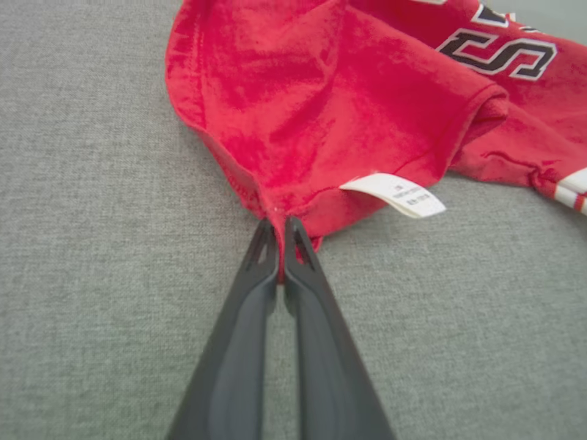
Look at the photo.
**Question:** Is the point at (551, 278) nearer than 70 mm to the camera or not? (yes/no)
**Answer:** no

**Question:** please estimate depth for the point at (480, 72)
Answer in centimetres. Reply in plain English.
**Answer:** The range from the camera to the point at (480, 72) is 18.5 cm.

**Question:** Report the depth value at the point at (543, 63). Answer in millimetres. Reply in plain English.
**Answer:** The depth of the point at (543, 63) is 180 mm.

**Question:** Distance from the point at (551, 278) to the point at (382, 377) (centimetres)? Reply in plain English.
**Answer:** The estimated distance from the point at (551, 278) to the point at (382, 377) is 9.9 cm.

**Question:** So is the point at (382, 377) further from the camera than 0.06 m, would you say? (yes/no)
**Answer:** yes

